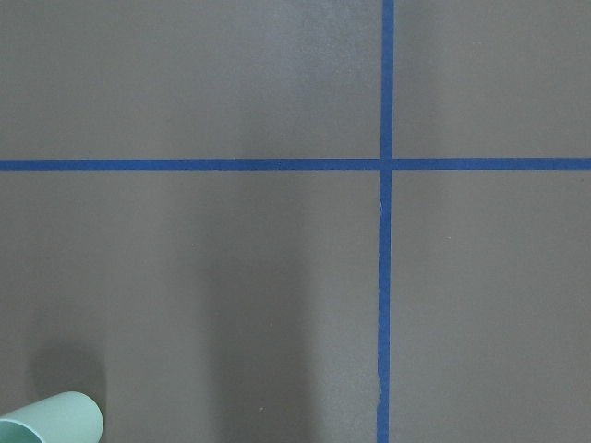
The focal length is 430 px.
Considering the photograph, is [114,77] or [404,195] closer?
[404,195]

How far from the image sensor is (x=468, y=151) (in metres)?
0.364

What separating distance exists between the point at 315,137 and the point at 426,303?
6.79 inches

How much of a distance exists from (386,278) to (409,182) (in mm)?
85

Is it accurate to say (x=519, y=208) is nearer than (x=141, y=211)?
Yes

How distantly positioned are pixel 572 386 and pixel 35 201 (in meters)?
0.502

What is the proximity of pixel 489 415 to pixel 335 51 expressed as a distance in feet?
1.115

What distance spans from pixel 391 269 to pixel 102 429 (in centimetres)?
30.0

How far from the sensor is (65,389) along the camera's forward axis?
0.392 metres

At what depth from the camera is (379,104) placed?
37.2 centimetres

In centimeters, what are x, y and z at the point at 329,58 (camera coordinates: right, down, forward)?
(3.0, -14.3, 37.7)

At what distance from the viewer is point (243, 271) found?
0.380m

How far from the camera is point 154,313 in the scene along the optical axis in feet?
1.267

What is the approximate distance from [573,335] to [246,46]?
14.80 inches

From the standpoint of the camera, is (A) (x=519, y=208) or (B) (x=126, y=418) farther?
(B) (x=126, y=418)

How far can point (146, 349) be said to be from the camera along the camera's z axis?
386 mm

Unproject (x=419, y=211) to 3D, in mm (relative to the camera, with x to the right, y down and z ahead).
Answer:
(107, -7, 367)

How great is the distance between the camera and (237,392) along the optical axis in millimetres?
378

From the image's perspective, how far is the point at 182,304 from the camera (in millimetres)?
384

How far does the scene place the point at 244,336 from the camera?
37.8 centimetres

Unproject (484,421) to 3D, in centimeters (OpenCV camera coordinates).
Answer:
(15.9, 17.0, 35.8)
